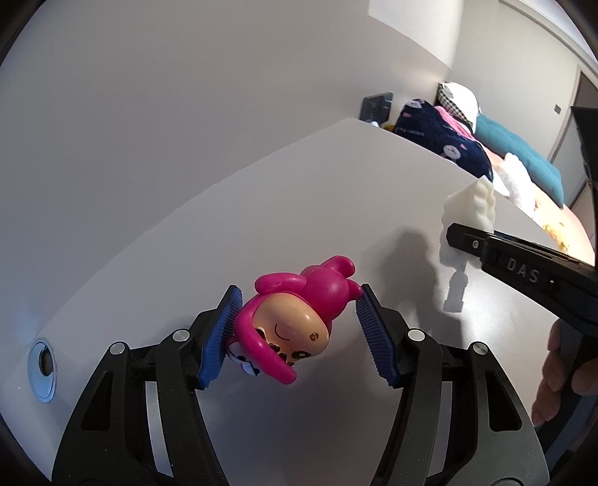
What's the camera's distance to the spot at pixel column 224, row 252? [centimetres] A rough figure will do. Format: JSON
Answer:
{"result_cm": 18}
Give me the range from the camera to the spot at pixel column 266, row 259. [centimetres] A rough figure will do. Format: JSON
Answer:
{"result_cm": 18}
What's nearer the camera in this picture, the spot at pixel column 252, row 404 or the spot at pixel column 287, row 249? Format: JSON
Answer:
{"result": "spot at pixel column 252, row 404"}
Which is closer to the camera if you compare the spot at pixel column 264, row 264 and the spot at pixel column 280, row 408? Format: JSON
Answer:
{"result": "spot at pixel column 280, row 408"}
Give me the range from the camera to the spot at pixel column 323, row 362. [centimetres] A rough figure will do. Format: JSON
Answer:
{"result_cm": 13}
